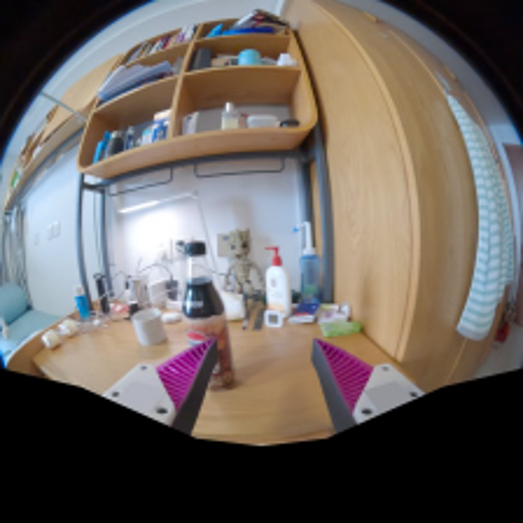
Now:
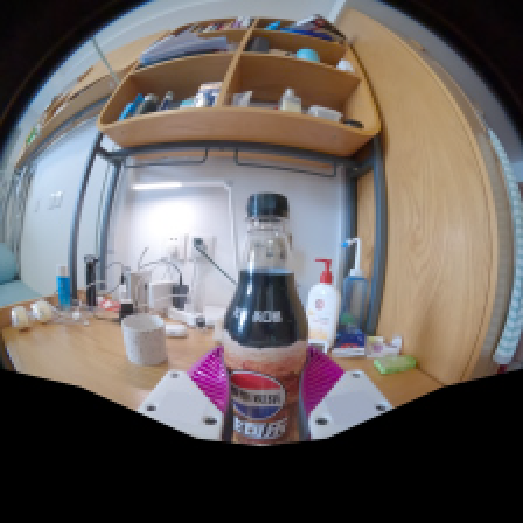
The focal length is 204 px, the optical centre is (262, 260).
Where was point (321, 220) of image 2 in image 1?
[280, 208]
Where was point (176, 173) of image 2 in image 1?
[152, 190]
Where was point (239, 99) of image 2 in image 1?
[188, 121]
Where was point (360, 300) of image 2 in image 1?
[316, 274]
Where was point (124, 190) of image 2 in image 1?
[113, 213]
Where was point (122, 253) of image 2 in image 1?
[122, 264]
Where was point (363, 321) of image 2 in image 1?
[320, 291]
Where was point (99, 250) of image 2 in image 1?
[103, 266]
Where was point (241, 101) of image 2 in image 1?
[190, 124]
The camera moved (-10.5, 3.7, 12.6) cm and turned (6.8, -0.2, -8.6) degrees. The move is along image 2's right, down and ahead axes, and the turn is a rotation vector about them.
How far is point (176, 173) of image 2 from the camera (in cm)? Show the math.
In image 1: (152, 190)
Lens distortion: too large to triangulate
Depth by eye ≈ 62.6 cm
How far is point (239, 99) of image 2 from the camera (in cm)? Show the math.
In image 1: (188, 121)
Lens distortion: too large to triangulate
Depth by eye ≈ 41.8 cm
